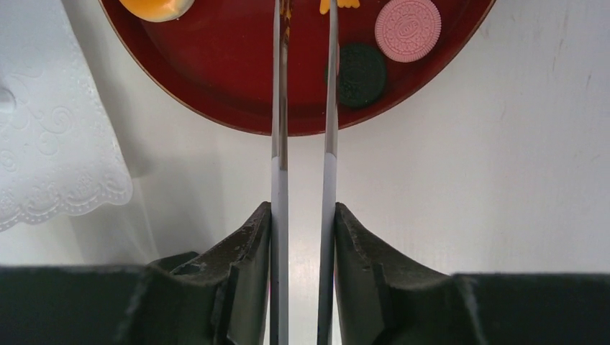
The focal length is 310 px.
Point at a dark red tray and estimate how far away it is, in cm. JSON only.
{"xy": [204, 53], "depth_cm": 25.3}
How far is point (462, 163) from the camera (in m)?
0.243
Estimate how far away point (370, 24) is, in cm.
22.6
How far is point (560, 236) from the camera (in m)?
0.245
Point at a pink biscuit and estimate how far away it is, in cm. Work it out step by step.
Position in the image: (407, 25)
Opposite edges: (375, 31), (439, 31)
Size in the image = 439 - 375 = 64 px
Actual size ≈ 4.4 cm
Depth = focal length · actual size / size in the image = 310 · 4.4 / 64 = 21.3 cm
